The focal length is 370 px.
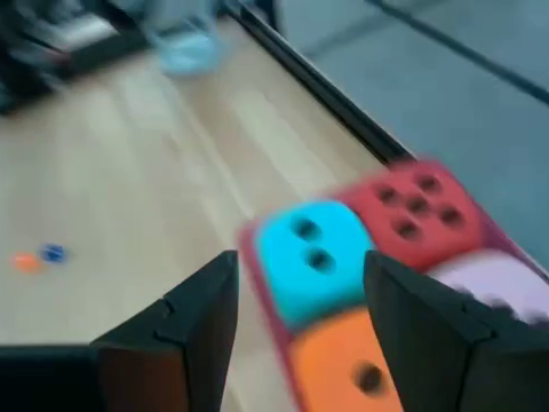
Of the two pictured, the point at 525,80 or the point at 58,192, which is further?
the point at 525,80

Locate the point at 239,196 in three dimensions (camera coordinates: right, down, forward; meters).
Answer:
(-0.038, -0.011, 0.406)

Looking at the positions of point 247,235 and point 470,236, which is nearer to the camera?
point 470,236

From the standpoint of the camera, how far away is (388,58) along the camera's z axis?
182.1 cm

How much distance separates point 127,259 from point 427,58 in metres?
1.809

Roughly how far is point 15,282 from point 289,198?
30.2 centimetres

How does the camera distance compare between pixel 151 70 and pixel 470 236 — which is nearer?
pixel 470 236

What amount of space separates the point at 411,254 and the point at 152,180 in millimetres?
312

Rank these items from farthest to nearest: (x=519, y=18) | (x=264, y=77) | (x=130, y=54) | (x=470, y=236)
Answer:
(x=519, y=18), (x=130, y=54), (x=264, y=77), (x=470, y=236)

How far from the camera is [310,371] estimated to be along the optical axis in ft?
0.715

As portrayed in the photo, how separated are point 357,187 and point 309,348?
0.126 metres

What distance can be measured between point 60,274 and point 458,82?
5.700 ft

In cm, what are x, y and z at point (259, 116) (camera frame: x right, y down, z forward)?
(-2.0, -11.5, 47.7)

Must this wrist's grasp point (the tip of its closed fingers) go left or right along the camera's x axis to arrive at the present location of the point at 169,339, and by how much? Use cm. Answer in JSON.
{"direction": "left", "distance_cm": 2.6}

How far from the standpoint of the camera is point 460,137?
145.9 cm

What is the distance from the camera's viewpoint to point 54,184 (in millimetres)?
463

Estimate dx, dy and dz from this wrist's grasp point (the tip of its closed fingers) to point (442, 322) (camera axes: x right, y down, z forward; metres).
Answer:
(0.021, 0.003, -0.041)

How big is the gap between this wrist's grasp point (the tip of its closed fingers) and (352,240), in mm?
155

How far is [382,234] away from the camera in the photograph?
257 millimetres

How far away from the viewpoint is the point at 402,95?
1.651 m

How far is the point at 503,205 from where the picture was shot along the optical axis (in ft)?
4.140

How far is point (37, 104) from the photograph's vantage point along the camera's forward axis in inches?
22.53

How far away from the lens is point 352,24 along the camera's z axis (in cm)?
204.6

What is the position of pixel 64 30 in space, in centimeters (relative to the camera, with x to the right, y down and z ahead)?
(-37.9, -31.7, 66.2)

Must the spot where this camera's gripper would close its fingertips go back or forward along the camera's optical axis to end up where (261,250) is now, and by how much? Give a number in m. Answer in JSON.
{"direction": "forward", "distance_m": 0.164}

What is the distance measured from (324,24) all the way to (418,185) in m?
2.082

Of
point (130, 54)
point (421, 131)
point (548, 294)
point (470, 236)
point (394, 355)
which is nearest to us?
point (394, 355)
